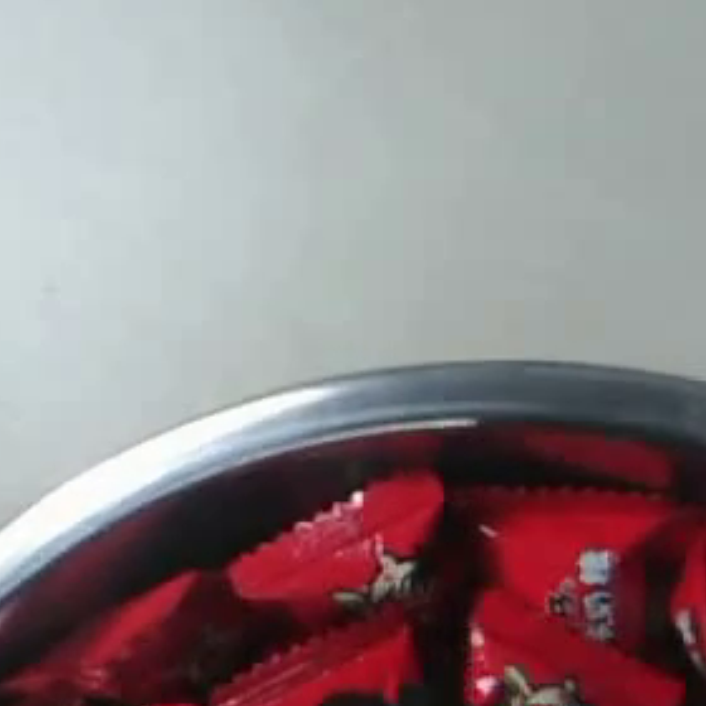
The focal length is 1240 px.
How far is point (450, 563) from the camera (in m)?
0.171
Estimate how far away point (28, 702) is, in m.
0.177
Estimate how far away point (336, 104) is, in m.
0.200
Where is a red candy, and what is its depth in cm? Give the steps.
Pixel: (349, 558)
Endpoints: (242, 597), (438, 524)
Size in the image = √((438 - 242)² + (597 - 524)²) = 209 px
Real size ≈ 2.8 cm
Distance = focal length × real size / size in the image = 1240 × 2.8 / 209 = 16.6 cm
